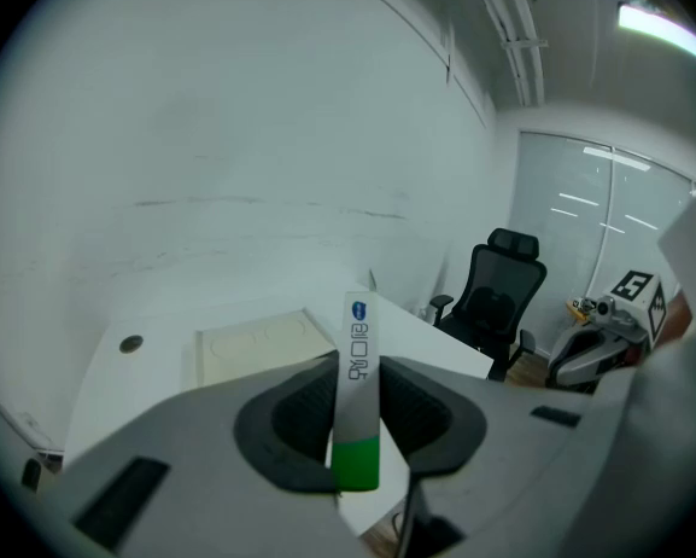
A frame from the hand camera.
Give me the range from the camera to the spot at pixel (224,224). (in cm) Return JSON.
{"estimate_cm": 40.2}
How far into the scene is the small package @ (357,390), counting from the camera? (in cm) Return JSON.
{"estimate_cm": 8.8}
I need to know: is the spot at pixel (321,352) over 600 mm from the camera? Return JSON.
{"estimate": false}
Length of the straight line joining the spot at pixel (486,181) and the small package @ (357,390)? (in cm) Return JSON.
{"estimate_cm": 201.1}
